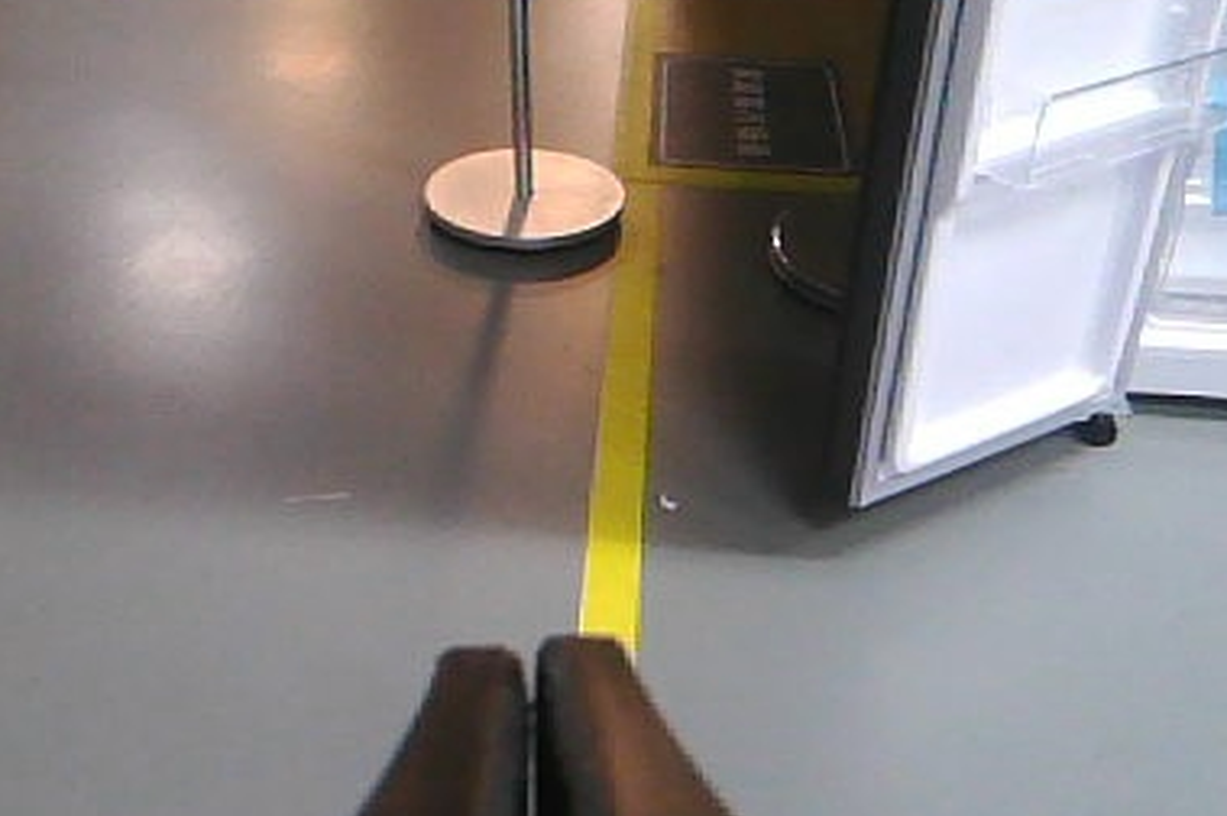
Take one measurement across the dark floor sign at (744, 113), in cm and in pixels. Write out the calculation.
Real size ≈ 27.6 cm
Edge pixels: (659, 108), (840, 119)
Size in pixels = √((840 − 659)² + (119 − 108)²) = 181 px
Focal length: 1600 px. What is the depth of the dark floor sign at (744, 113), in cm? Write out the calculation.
Depth = focal length × real size ÷ size in pixels = 1600 × 27.6 ÷ 181 = 244.0 cm
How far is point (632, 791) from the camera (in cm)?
9.3
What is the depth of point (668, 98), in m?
2.52
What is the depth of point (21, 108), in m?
2.46
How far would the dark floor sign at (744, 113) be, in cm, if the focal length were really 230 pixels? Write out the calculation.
Depth = focal length × real size ÷ size in pixels = 230 × 27.6 ÷ 181 = 35.1 cm
